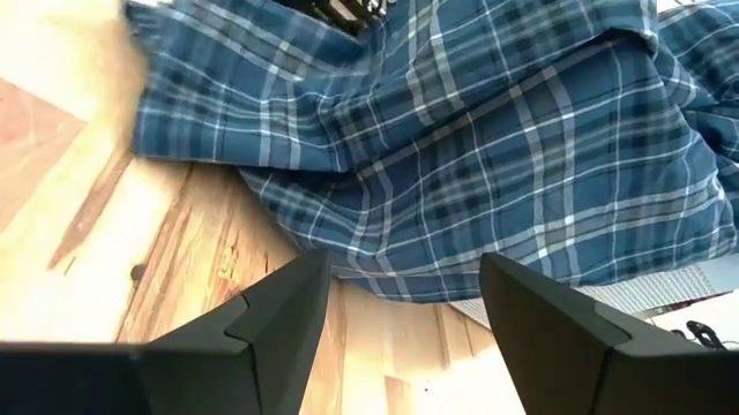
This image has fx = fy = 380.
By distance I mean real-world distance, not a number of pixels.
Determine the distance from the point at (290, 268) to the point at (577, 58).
approx 6.8 inches

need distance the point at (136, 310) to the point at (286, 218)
I get 3.5 inches.

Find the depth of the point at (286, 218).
About 8.7 inches.

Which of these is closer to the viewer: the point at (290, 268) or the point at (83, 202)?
The point at (290, 268) sits closer.

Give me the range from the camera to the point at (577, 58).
It's roughly 7.0 inches from the lens.

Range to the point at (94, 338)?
I'd estimate 5.8 inches.

